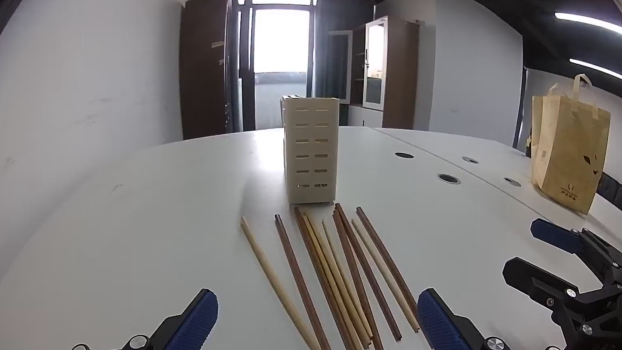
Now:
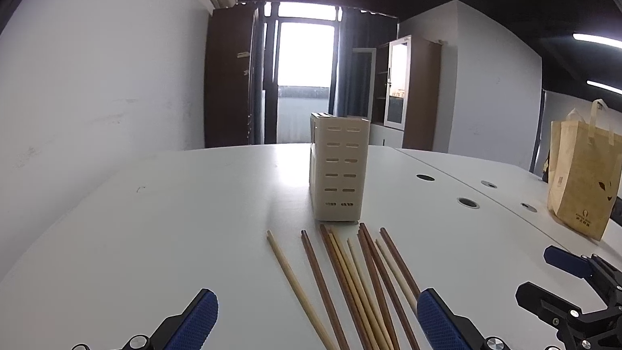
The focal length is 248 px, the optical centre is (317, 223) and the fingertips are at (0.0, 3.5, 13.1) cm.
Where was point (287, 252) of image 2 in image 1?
[261, 237]
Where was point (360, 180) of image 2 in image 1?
[333, 160]
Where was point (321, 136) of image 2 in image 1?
[289, 117]
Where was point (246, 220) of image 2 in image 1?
[220, 209]
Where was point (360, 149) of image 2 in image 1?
[330, 128]
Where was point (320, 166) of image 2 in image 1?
[290, 147]
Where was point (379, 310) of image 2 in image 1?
[354, 291]
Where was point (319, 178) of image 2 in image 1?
[290, 160]
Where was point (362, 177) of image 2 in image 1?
[335, 156]
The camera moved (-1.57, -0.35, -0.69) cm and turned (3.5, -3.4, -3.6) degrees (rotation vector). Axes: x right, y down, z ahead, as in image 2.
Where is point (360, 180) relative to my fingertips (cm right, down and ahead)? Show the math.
In image 1: (333, 160)
Lens distortion: small
With the camera's turn undone = (333, 160) rotated by (-3.5, 3.4, 3.6) degrees = (351, 177)
Disparity in x = 351 − 360 = -9 px, too small to triangulate
Estimated depth ≈ 34.9 cm
Right of the camera ≈ 6.3 cm
Down from the camera ≈ -6.1 cm
Offset = (right, down, depth) − fingertips = (6.3, -6.1, 34.9) − (0.0, 3.5, 13.1) = (6.3, -9.6, 21.8) cm
Between the fingers? no
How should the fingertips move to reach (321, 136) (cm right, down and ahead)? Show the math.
In image 1: (289, 117)
Lens distortion: too large to triangulate
Estimated depth ≈ 32.4 cm
Right of the camera ≈ 0.5 cm
Down from the camera ≈ -11.9 cm
Offset = (right, down, depth) − fingertips = (0.5, -11.9, 32.4) − (0.0, 3.5, 13.1) = (0.5, -15.4, 19.3) cm
Between the fingers? no
